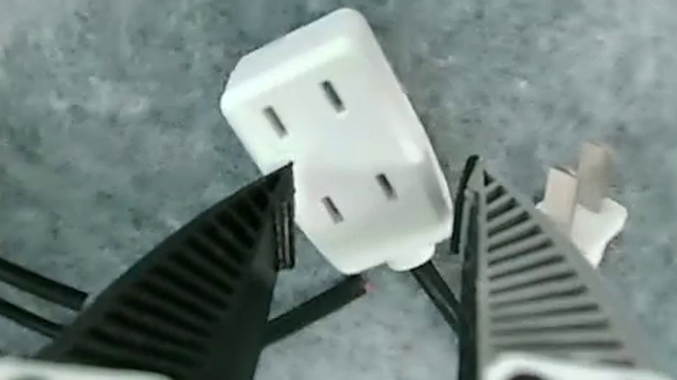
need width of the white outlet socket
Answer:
Best guess: 0.026 m.
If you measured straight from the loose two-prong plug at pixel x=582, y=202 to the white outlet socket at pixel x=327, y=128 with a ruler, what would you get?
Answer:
My estimate is 0.062 m.
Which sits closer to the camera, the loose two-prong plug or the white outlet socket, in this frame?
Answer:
the white outlet socket
